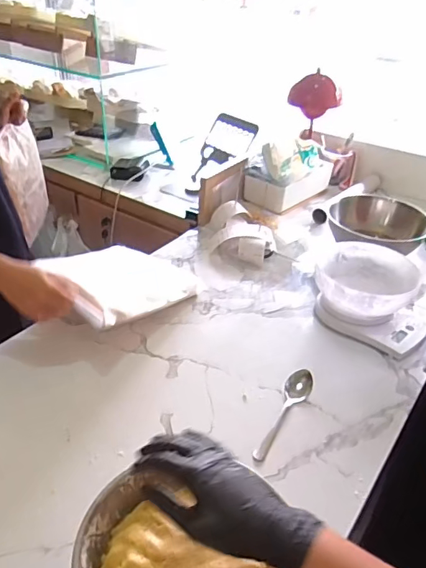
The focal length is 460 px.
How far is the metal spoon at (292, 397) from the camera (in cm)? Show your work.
Edges: (307, 369), (260, 463)
Physical span parallel to the image plane ≈ 15.6 cm
Apparent span = √((307 - 260)² + (463 - 369)²) = 105 px
Depth = focal length · physical span / apparent span = 460 · 15.6 / 105 = 68.3 cm
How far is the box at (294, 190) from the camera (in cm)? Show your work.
Edges: (243, 194), (329, 184)
Physical span parallel to the image plane ≈ 23.7 cm
Apparent span = √((329 - 243)² + (194 - 184)²) = 87 px
Depth = focal length · physical span / apparent span = 460 · 23.7 / 87 = 125.3 cm
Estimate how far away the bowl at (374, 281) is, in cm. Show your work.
Edges: (314, 280), (423, 281)
Physical span parallel to the image plane ≈ 20.2 cm
Apparent span = √((423 - 314)² + (281 - 280)²) = 109 px
Depth = focal length · physical span / apparent span = 460 · 20.2 / 109 = 85.2 cm
